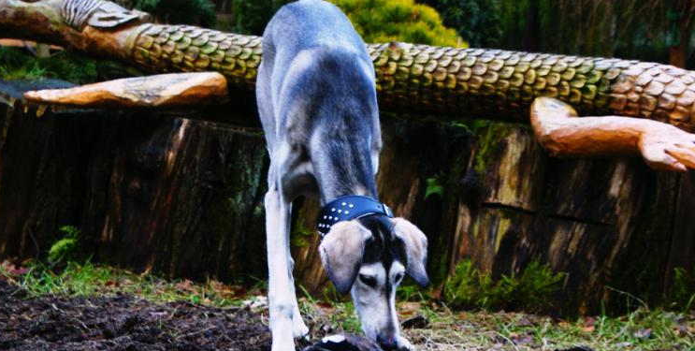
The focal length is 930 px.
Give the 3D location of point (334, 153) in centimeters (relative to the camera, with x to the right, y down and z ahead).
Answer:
(-6, -10, 447)

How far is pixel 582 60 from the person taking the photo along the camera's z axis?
242 inches

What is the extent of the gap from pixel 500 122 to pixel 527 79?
416mm

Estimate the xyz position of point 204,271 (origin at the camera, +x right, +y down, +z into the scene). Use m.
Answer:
(-1.02, 0.68, 6.57)

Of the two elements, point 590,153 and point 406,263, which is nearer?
point 406,263

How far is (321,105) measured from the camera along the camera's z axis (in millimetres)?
4685

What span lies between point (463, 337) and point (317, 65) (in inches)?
72.0

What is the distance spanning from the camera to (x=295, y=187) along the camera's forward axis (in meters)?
4.96

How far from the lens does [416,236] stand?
13.3 ft

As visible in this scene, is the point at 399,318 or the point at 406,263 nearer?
the point at 406,263

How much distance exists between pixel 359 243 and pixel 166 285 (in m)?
2.90

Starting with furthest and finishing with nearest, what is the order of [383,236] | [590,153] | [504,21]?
[504,21], [590,153], [383,236]

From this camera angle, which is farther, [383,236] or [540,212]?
[540,212]

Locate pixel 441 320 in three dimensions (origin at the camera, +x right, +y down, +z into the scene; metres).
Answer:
(0.59, 0.91, 5.83)

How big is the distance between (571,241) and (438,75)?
1385 millimetres

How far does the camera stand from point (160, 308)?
554cm

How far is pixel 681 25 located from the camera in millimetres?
9224

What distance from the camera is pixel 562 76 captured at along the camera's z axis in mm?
6059

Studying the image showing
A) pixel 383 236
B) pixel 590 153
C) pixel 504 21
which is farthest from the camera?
pixel 504 21

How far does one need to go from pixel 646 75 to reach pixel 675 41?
395 cm

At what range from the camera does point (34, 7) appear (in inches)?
287

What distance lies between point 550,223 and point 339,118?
6.64 ft

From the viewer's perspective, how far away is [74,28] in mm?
7242
